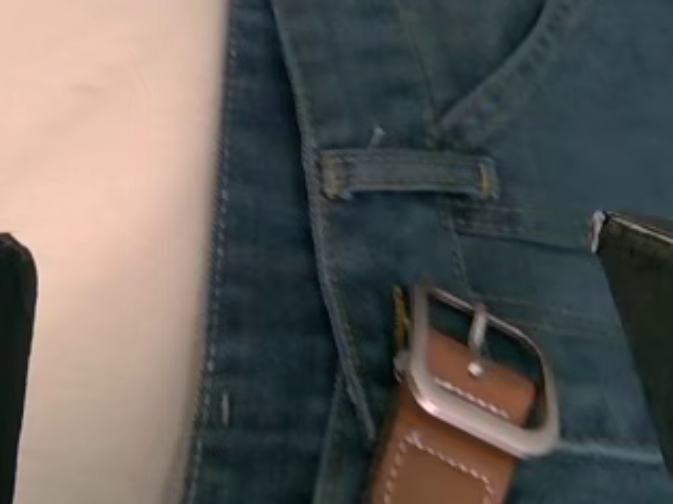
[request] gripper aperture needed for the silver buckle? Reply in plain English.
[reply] About 41 millimeters across.
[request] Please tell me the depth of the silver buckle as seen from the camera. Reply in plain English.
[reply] Around 203 millimeters.
